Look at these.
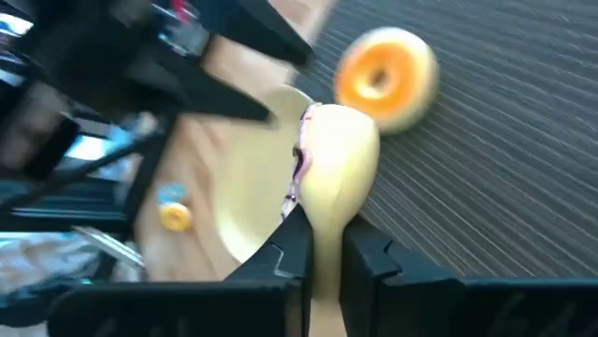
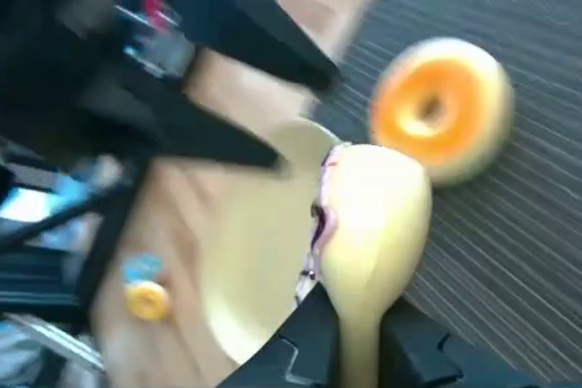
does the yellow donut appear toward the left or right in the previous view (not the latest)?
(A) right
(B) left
(B)
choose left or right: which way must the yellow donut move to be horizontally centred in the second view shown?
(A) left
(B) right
(B)
